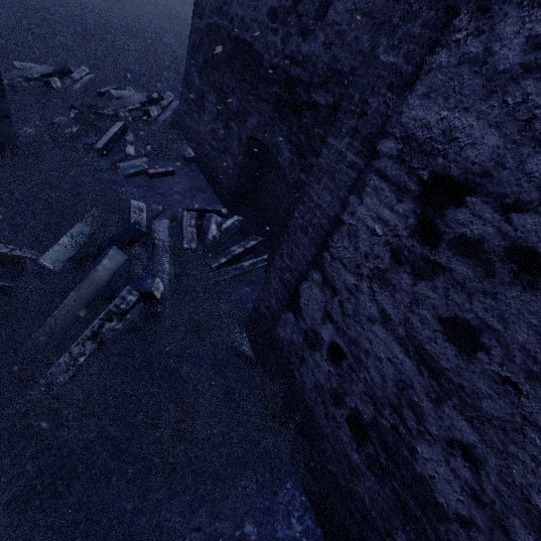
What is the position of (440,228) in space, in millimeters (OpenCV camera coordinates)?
(824, -207, 1622)

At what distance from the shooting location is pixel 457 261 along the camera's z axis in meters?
1.56

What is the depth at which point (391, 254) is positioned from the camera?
187 centimetres

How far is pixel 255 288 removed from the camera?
4361 mm

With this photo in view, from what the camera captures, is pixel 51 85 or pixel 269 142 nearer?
pixel 269 142

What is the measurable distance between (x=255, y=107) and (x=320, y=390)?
3.80 metres

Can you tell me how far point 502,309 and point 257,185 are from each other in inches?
175

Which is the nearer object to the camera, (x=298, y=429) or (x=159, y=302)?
(x=298, y=429)

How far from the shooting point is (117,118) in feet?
20.4

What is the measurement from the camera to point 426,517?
177 cm

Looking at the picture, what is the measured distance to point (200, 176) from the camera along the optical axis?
6278 mm

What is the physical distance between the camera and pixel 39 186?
3702mm

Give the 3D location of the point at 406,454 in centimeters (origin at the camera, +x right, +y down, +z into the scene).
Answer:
(75, 102, 185)

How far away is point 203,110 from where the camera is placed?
19.8ft

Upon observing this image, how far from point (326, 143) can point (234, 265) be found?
103 inches

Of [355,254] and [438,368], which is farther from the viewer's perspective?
[355,254]

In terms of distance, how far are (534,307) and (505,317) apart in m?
0.11

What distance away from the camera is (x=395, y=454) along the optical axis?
192cm

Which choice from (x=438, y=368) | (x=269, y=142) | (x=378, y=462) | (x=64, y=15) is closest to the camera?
(x=438, y=368)

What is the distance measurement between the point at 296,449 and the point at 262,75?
4.36m

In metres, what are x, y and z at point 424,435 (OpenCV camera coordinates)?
(0.80, 0.87, 1.75)

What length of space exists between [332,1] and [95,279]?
349 cm

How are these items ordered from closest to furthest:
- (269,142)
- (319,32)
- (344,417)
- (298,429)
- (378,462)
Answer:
1. (378,462)
2. (344,417)
3. (298,429)
4. (319,32)
5. (269,142)
